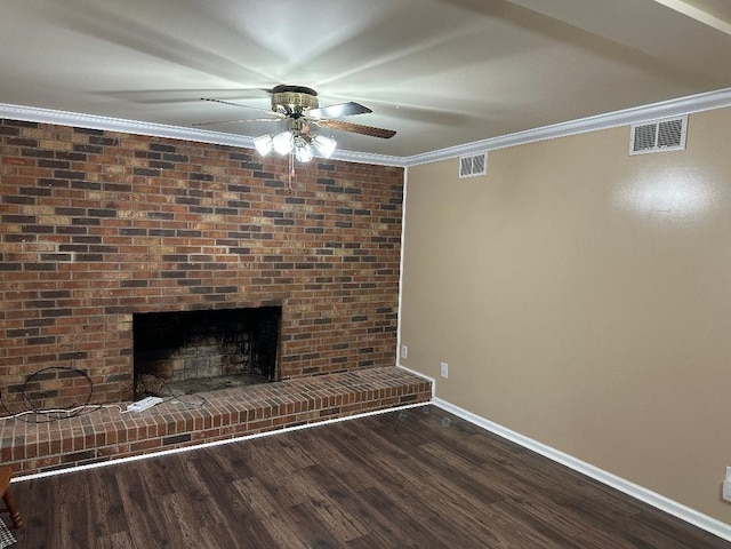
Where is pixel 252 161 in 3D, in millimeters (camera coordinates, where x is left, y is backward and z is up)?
(920, -4004, 920)

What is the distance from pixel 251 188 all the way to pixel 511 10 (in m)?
2.78

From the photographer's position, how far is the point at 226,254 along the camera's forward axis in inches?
156

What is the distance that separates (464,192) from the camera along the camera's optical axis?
4074mm

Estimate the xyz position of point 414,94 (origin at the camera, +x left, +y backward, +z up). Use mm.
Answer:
(-261, -2631, 967)

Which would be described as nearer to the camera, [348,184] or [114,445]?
[114,445]

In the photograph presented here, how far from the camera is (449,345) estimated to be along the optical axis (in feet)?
14.0

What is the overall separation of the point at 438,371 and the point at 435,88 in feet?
8.65

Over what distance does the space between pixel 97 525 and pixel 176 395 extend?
1.43 metres

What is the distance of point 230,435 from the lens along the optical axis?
3.55m

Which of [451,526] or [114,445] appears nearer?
[451,526]

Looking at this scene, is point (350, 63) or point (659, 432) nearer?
point (350, 63)

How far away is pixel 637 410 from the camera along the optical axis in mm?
2883

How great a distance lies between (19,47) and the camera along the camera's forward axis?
6.82 ft

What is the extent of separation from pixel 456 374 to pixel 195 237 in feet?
7.96

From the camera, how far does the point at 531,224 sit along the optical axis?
11.5 feet

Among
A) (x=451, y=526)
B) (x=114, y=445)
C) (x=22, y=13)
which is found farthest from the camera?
(x=114, y=445)

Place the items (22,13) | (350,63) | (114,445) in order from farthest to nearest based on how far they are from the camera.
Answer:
(114,445), (350,63), (22,13)

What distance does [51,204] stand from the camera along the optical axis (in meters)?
3.35

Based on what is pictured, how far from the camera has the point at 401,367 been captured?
4840 mm

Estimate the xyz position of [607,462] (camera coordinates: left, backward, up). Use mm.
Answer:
(-1507, -3055, -1172)

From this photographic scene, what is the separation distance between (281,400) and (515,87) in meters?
2.74

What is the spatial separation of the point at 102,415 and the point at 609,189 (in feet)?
12.0
